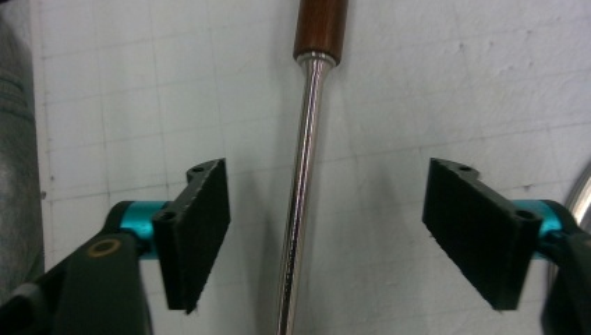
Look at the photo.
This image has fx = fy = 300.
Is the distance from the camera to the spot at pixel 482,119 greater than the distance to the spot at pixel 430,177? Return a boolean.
true
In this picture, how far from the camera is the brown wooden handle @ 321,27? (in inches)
roughly 4.2 in
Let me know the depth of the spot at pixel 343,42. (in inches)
roughly 4.6 in
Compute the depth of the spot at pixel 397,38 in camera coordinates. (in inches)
roughly 4.6 in
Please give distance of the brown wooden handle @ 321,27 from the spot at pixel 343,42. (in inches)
roughly 0.5 in
